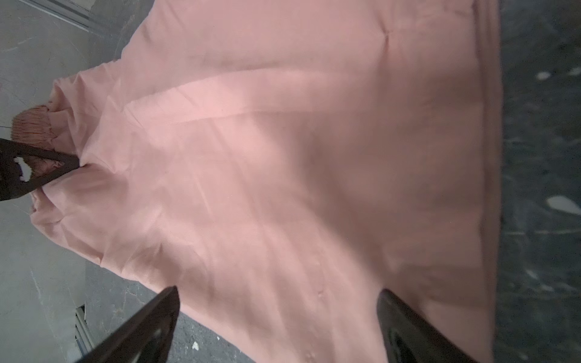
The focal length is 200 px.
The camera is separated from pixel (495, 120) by 0.08 meters.
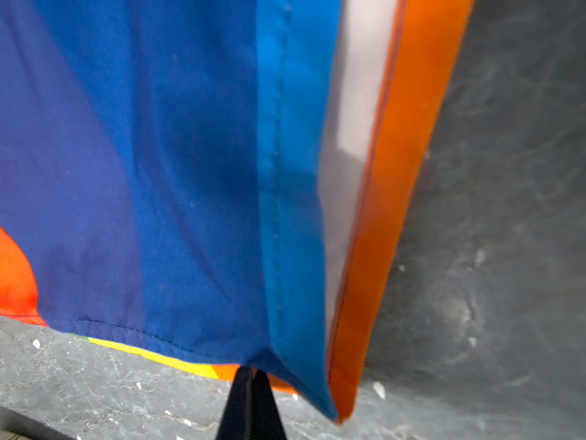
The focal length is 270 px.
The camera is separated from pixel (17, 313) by 0.12 meters.
